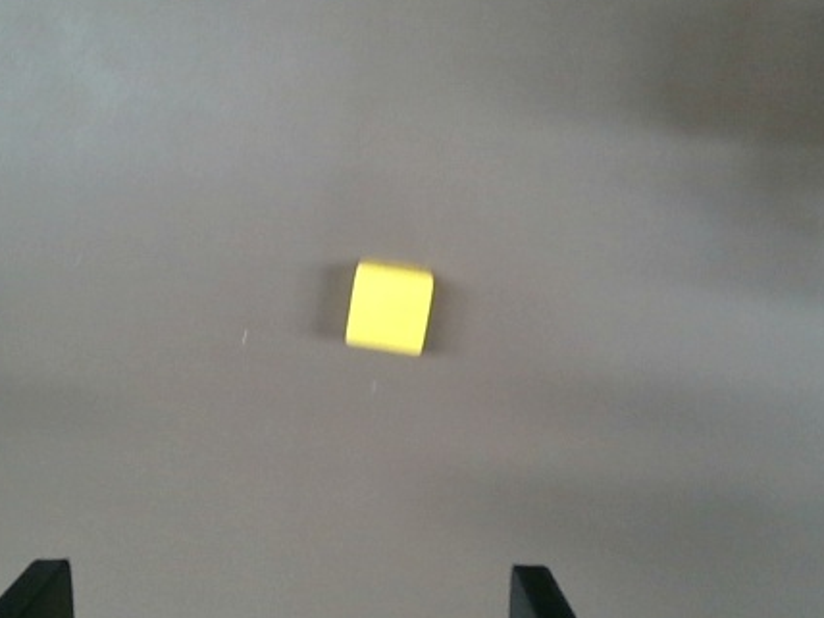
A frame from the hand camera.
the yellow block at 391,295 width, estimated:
5.1 centimetres
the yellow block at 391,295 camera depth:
48.1 centimetres
